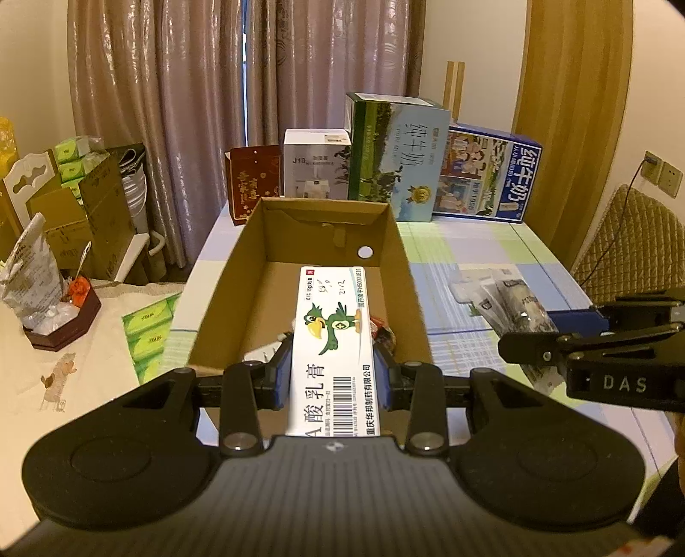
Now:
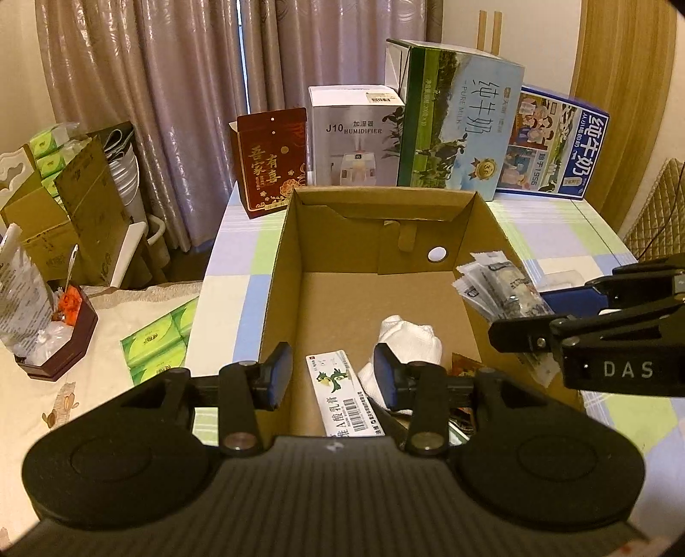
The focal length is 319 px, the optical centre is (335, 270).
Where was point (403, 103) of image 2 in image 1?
[350, 143]
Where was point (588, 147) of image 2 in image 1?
[521, 175]
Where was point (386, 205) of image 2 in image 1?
[323, 212]
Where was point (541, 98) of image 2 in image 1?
[472, 136]
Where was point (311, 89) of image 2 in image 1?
[287, 130]
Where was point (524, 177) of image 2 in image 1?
[461, 203]
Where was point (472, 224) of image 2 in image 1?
[388, 230]
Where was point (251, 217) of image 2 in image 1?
[235, 224]
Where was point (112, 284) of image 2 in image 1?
[116, 279]
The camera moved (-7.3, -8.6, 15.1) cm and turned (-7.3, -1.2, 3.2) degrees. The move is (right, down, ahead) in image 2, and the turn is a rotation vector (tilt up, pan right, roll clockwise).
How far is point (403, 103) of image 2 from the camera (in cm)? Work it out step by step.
Same point in image 1: (350, 143)
Lens distortion: too large to triangulate
Depth by eye ≈ 41.2 cm
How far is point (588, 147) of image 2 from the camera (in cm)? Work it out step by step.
Same point in image 1: (521, 175)
Lens distortion: too large to triangulate
Depth by eye ≈ 48.4 cm
